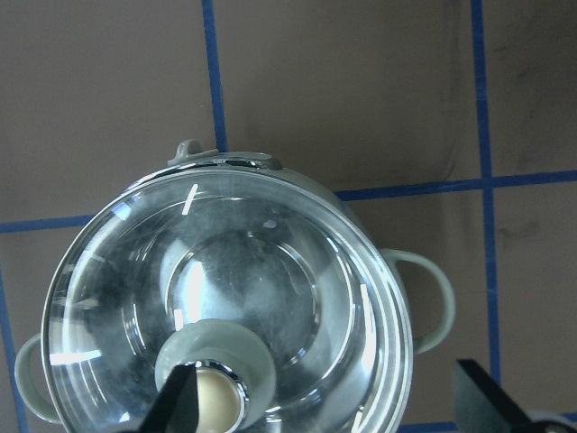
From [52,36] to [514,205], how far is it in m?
0.46

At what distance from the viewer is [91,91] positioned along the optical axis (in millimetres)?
390

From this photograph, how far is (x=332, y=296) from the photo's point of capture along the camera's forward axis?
331mm

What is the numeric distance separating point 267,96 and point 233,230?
137 mm

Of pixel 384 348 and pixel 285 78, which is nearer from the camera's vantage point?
pixel 384 348

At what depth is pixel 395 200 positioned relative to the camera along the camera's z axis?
392 millimetres

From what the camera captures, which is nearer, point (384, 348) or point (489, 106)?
point (384, 348)

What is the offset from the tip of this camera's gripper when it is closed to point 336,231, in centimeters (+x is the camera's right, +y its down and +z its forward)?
(1.6, -4.9, 10.3)

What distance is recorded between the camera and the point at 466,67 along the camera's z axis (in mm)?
377

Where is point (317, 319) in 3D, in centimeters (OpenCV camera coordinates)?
(1.9, 8.7, 34.0)

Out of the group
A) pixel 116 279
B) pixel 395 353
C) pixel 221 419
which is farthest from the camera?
pixel 116 279

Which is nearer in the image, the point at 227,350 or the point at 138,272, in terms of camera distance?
the point at 227,350

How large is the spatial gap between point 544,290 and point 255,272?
279 mm

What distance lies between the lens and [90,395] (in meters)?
0.29

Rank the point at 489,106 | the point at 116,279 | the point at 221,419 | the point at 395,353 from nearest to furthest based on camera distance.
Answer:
the point at 221,419
the point at 395,353
the point at 116,279
the point at 489,106

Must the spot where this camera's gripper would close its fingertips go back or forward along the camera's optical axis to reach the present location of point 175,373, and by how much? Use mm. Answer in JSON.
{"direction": "back", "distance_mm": 25}

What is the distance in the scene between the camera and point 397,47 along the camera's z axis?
37.7cm

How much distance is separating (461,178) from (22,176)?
41.7cm

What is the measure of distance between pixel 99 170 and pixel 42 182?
58 mm

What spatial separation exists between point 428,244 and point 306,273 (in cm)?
13.2

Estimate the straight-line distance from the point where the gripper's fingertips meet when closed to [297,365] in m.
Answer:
0.19

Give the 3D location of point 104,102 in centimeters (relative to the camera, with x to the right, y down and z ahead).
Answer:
(-17.8, -10.4, 39.0)

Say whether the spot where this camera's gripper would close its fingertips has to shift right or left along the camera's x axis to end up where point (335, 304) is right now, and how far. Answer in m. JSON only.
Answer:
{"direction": "right", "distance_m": 0.022}

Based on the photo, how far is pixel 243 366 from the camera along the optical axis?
0.22 m

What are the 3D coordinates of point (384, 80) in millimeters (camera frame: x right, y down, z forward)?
(83, -121, 380)

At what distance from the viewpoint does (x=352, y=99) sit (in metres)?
0.38

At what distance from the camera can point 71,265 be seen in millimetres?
271
